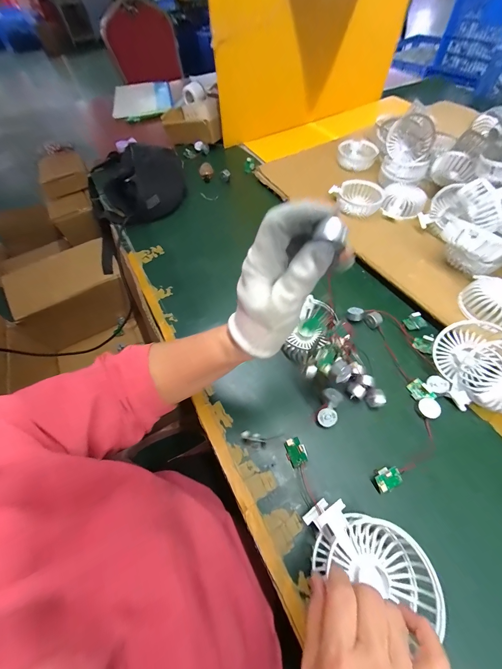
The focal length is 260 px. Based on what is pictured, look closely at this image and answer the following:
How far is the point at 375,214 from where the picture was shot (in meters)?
0.538

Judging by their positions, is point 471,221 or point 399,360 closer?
point 399,360

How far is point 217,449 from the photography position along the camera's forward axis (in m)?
0.321

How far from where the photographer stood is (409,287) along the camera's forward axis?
425mm

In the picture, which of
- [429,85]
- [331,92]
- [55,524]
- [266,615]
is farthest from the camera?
[429,85]

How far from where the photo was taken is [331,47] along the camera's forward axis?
0.696 m

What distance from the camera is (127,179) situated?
0.577m

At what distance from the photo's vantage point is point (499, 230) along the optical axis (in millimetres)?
429

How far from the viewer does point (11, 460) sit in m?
0.166

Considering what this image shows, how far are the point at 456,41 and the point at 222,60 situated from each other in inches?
75.15

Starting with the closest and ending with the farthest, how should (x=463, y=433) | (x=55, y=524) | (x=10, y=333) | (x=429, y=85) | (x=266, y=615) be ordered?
1. (x=55, y=524)
2. (x=266, y=615)
3. (x=463, y=433)
4. (x=10, y=333)
5. (x=429, y=85)

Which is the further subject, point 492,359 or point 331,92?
point 331,92

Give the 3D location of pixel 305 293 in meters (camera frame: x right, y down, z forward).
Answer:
(0.039, -0.030, 0.189)

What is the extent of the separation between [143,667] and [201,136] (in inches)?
37.17

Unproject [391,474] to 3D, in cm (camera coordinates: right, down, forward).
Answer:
(15.4, 15.4, 28.8)

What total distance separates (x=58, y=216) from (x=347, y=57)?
3.737ft

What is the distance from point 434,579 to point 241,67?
97.4 cm

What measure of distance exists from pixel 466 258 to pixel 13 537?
624mm

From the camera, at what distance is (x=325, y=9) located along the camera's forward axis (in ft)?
2.105

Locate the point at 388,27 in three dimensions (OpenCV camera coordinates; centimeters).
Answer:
(38.0, -84.7, 72.1)

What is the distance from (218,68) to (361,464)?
87.5 centimetres

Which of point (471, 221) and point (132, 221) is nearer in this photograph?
point (471, 221)

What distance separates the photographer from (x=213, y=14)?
0.519 m
